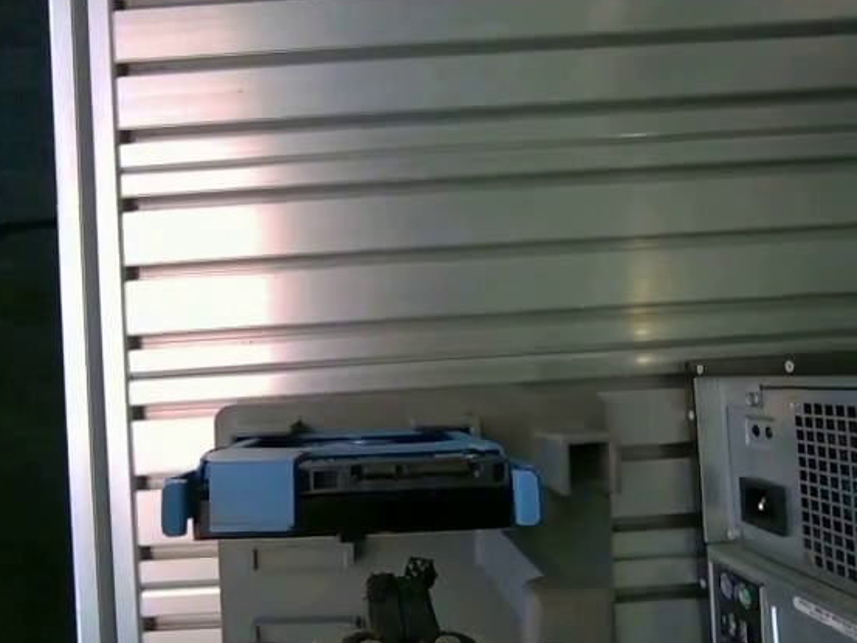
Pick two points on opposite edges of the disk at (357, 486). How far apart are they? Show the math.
Real size ≈ 11.2 cm
Edge pixels: (161, 495), (538, 479)
Apparent size = √((538 − 161)² + (495 − 479)²) = 377 px
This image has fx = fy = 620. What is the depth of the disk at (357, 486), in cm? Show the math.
Depth = focal length × real size / apparent size = 620 × 11.2 / 377 = 18.4 cm
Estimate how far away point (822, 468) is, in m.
0.265
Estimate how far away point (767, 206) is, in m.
0.350
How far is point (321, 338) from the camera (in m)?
0.349
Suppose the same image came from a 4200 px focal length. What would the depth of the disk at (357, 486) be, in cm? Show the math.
Depth = focal length × real size / apparent size = 4200 × 11.2 / 377 = 124.8 cm
